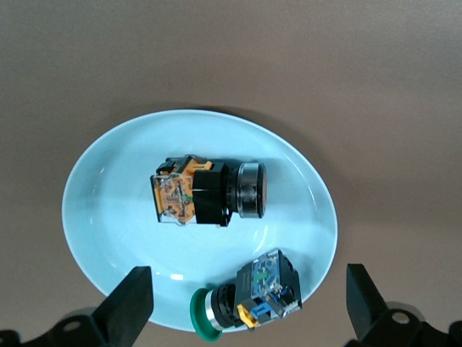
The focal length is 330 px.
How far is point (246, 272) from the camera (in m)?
0.246
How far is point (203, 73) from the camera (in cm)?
20.0
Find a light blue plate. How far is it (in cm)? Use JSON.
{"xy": [114, 232], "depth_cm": 24.5}
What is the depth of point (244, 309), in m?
0.228
